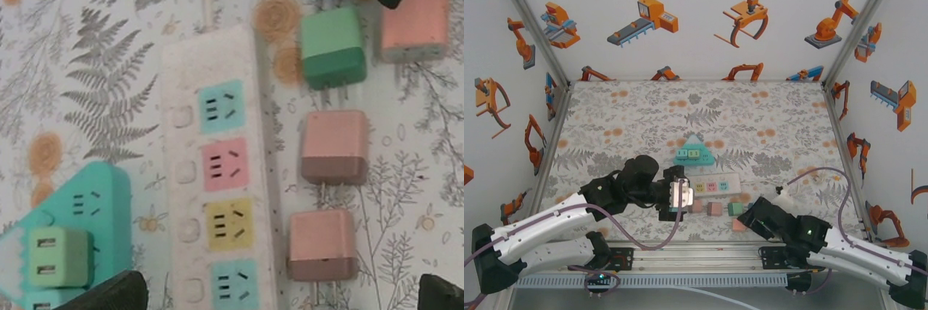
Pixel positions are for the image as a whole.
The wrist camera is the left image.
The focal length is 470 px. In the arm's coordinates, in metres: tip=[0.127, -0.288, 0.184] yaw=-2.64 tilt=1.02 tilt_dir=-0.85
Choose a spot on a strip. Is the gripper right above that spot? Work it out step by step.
Strip: pixel (221, 258)
Spot straight below the gripper: (373, 279)
Offset right in the picture: about -0.098 m
Offset up in the picture: about 0.014 m
Picture right, in the arm's axes = (cos(yaw), sin(yaw)) = (cos(-2.64), sin(-2.64)) = (-0.877, -0.481)
Picture up, in the arm's axes = (-sin(yaw), cos(yaw)) = (0.481, -0.877)
Move = offset right * picture right + offset up * picture up = -0.098 * (-0.877, -0.481) + 0.014 * (0.481, -0.877) = (0.093, 0.035) m
New position = tip + move = (0.127, -0.288) + (0.093, 0.035) = (0.220, -0.253) m
Distance to move = sqrt(0.093^2 + 0.035^2) = 0.099 m
Lined up (within 0.02 m)? 0.099 >= 0.02, so no
